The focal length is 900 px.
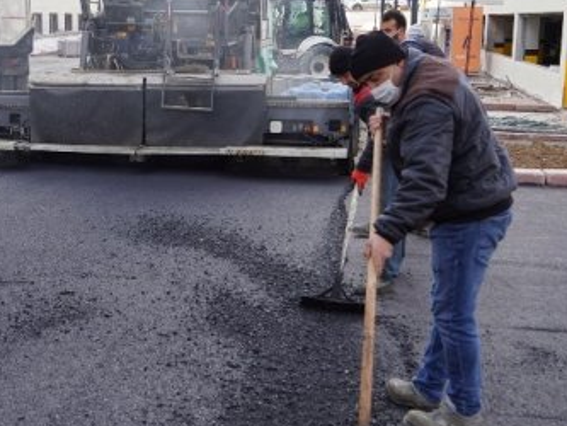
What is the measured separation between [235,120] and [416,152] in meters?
5.93

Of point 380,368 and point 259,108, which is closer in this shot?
point 380,368

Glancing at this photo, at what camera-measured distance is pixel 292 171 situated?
10.2 m

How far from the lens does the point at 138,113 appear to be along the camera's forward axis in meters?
9.34

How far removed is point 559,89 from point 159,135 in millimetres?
12196

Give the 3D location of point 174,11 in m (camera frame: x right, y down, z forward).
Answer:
(-1.27, -2.36, 10.44)

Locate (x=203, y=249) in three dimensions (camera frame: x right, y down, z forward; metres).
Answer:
(-0.61, 0.28, 6.88)

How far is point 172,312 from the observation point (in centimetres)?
538

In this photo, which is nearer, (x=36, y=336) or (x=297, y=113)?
(x=36, y=336)

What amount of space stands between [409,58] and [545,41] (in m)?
22.8

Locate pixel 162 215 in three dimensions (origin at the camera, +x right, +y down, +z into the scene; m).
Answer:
(-1.07, 0.02, 7.95)

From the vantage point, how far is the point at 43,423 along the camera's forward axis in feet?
12.6

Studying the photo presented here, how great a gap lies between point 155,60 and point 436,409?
7223 millimetres

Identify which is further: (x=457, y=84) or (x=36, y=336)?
(x=36, y=336)

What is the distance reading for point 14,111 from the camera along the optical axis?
9788mm

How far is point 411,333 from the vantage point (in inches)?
210

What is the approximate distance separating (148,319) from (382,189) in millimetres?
2256

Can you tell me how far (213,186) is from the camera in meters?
9.34

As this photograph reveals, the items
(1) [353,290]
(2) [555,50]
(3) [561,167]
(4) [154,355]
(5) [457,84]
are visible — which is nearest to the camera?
(5) [457,84]

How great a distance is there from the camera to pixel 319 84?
1018 cm

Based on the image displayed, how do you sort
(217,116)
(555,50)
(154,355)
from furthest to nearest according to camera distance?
(555,50) > (217,116) > (154,355)

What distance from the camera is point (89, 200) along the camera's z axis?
335 inches

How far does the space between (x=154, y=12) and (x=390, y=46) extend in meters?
7.37
